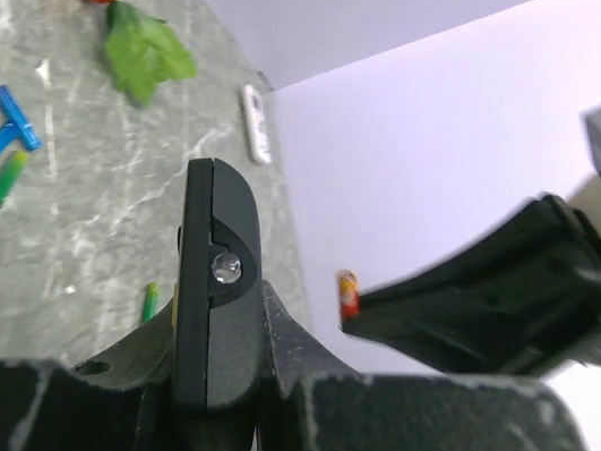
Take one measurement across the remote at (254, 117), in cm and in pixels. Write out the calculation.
Real size ≈ 13.5 cm
Edge pixels: (249, 84), (261, 163)
Apparent size = √((261 − 249)² + (163 − 84)²) = 80 px
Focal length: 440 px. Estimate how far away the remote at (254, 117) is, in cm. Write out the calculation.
Distance = focal length × real size / apparent size = 440 × 13.5 / 80 = 74.2 cm
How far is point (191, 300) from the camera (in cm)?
6.9
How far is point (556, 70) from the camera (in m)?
0.767
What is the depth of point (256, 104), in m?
0.748
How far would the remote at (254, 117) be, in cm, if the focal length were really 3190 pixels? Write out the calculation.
Distance = focal length × real size / apparent size = 3190 × 13.5 / 80 = 538.3 cm
